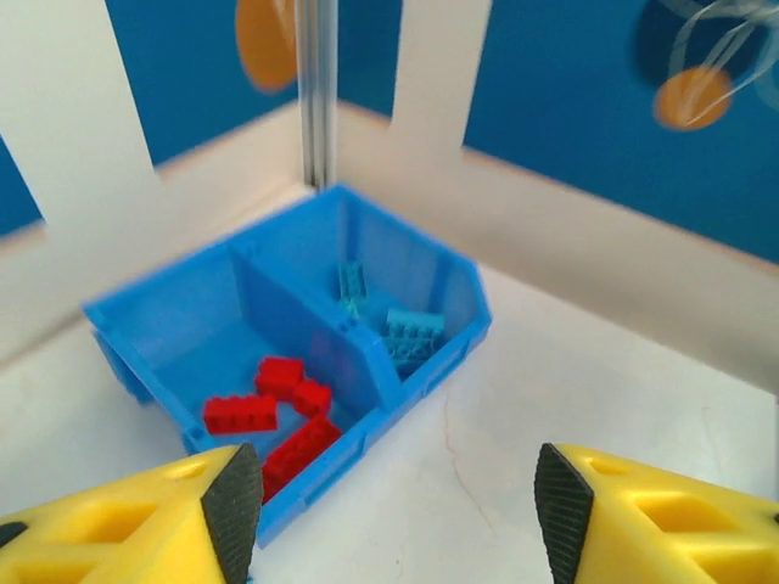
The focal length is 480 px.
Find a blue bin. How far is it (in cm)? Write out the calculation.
Pixel: (185, 335)
Opposite edges: (225, 240), (387, 428)
Size in pixels = sqrt((387 - 225)**2 + (428 - 240)**2) = 248 px
Real size ~ 24.3 cm
Depth = focal length * real size / size in pixels = 480 * 24.3 / 248 = 47.0 cm
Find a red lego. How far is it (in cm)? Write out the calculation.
Pixel: (234, 414)
Opposite edges: (203, 417), (275, 412)
Size in pixels = sqrt((275 - 203)**2 + (417 - 412)**2) = 72 px
Real size ~ 6.3 cm
Depth = focal length * real size / size in pixels = 480 * 6.3 / 72 = 42.0 cm
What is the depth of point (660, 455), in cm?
47.5
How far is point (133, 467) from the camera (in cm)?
42.1
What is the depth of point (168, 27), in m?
0.480
